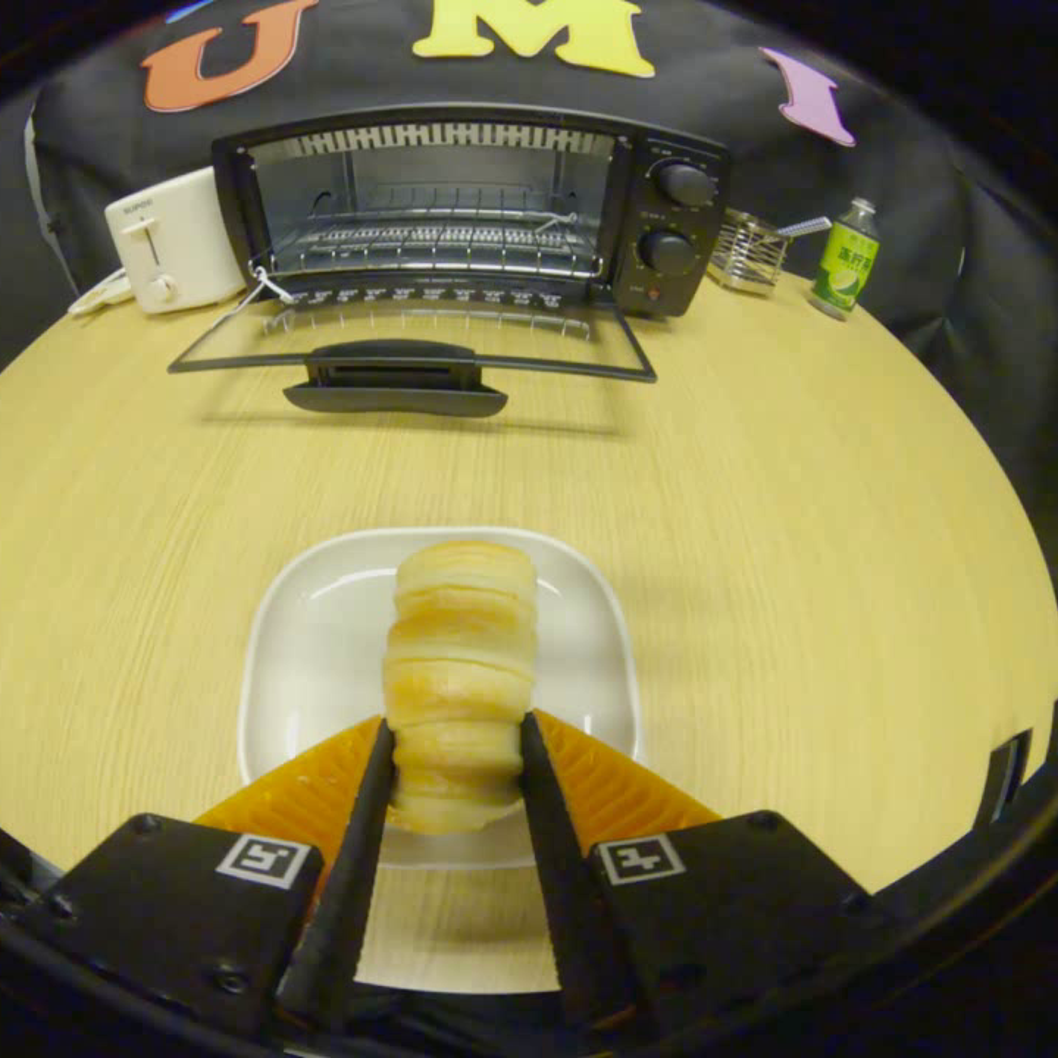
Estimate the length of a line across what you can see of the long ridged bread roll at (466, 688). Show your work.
Physical size ≈ 4.3 cm
Edges: (381, 688), (532, 688)
Size in the image = 532 - 381 = 151 px
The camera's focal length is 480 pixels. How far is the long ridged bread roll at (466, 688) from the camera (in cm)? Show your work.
Depth = focal length * physical size / size in the image = 480 * 4.3 / 151 = 13.7 cm
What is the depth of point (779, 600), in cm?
17.7
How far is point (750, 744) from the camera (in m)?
0.141
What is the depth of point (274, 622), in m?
0.171
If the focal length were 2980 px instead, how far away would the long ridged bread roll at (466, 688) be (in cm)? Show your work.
Depth = focal length * physical size / size in the image = 2980 * 4.3 / 151 = 84.9 cm
